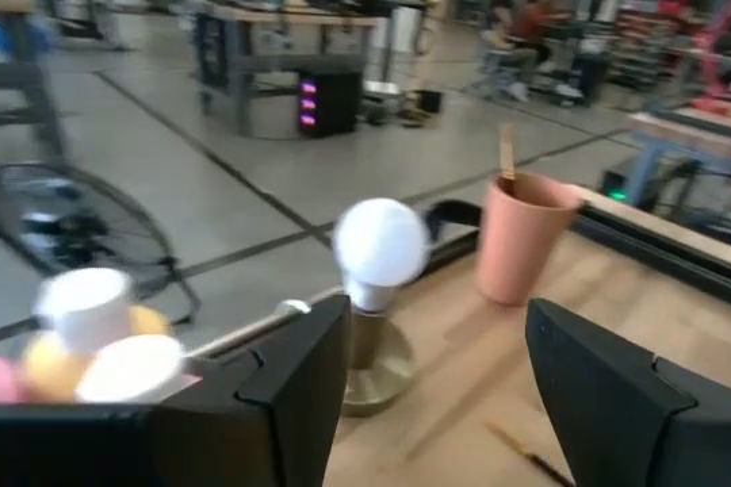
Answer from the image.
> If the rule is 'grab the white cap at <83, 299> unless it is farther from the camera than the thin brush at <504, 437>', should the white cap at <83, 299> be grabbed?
Yes.
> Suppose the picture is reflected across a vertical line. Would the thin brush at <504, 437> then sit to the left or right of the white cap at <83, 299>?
Left.
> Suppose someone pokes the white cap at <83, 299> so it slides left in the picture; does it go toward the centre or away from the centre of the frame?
Away from the centre.
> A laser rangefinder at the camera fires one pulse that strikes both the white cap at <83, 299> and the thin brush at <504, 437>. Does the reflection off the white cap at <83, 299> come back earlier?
Yes.
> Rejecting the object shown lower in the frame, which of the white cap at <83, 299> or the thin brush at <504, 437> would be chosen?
The white cap.
